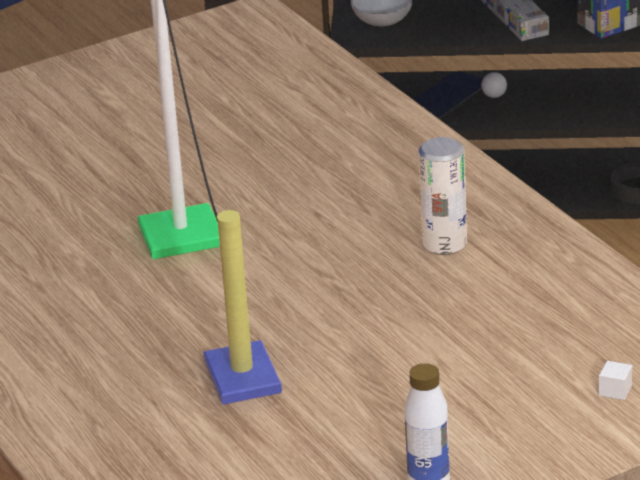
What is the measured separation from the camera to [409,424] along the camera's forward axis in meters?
2.55

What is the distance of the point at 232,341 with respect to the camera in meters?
2.75

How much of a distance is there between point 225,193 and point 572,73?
1.36 meters

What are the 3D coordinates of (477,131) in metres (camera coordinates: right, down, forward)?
(0.261, -0.180, 4.196)

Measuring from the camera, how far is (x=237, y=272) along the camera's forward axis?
269.7 centimetres

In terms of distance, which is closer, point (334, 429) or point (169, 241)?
point (334, 429)

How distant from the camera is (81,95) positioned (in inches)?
132.27

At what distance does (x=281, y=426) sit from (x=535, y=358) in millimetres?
298

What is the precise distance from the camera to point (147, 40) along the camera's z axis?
11.433 ft

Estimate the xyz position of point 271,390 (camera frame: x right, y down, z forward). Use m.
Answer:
(-0.053, 0.163, 2.745)

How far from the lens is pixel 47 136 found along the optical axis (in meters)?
3.27

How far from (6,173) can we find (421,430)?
86.4cm

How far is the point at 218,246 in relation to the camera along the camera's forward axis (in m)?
3.01

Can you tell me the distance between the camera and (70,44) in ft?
16.18

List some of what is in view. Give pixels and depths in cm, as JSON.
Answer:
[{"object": "block", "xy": [615, 380], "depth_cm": 269.5}, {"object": "can", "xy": [443, 195], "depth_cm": 292.4}]

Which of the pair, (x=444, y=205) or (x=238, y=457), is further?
(x=444, y=205)

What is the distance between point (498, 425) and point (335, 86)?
791 mm
